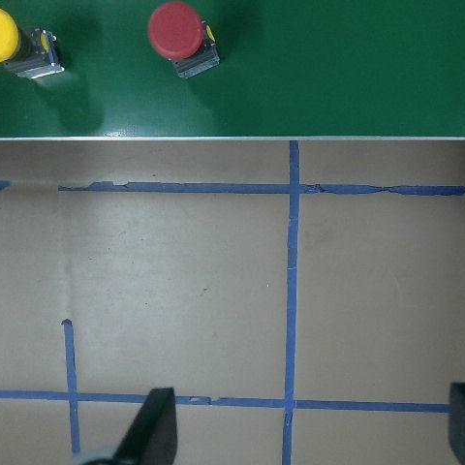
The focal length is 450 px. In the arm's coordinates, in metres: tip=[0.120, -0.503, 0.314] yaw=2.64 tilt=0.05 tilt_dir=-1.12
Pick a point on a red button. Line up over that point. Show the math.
Red button: at (175, 28)
Going straight down, the gripper lands at: (299, 261)
Error right in the picture ≈ -0.087 m
Error up in the picture ≈ 0.193 m
Picture right, in the arm's axes = (cos(yaw), sin(yaw)) = (cos(2.64), sin(2.64)) = (-0.877, 0.481)
Picture up, in the arm's axes = (-sin(yaw), cos(yaw)) = (-0.481, -0.877)
Move = error right · picture right + error up · picture up = -0.087 · (-0.877, 0.481) + 0.193 · (-0.481, -0.877) = (-0.017, -0.211) m
Target = tip + move = (0.120, -0.503) + (-0.017, -0.211) = (0.103, -0.714) m
Length of the move = √((-0.017)² + (-0.211)²) = 0.212 m
Lined up already (within 0.02 m)? 0.212 ≥ 0.02, so no
